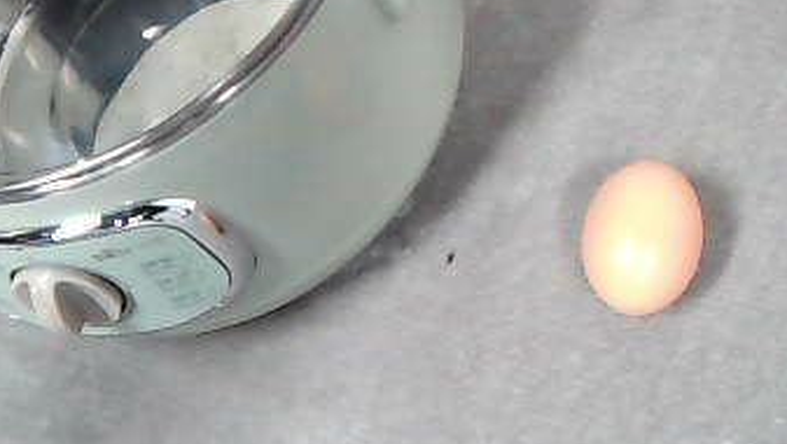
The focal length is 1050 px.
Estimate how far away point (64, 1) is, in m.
0.473
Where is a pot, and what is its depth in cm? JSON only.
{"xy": [143, 87], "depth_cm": 49.7}
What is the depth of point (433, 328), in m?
0.422
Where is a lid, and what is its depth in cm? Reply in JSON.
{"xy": [3, 47], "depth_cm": 46.1}
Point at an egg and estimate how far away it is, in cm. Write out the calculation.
Position in the image: (641, 227)
Endpoints: (642, 160), (642, 314)
Apparent size = 314 - 160 = 154 px
Physical size ≈ 5.7 cm
Depth = focal length · physical size / apparent size = 1050 · 5.7 / 154 = 38.9 cm
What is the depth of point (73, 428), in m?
0.454
